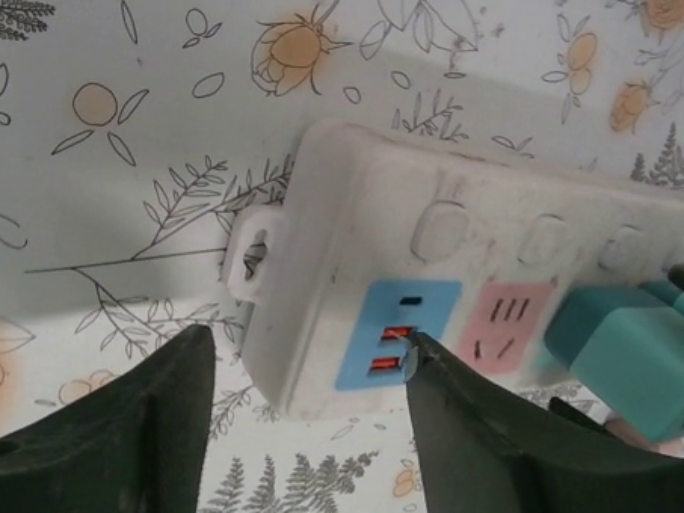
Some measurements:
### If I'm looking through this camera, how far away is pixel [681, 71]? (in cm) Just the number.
22.9

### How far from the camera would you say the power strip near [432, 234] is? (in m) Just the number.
0.151

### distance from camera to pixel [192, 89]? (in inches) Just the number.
5.3

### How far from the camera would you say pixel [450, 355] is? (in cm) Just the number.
11.8

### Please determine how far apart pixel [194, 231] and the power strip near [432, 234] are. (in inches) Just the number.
2.4

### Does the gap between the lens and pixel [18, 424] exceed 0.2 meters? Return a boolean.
false

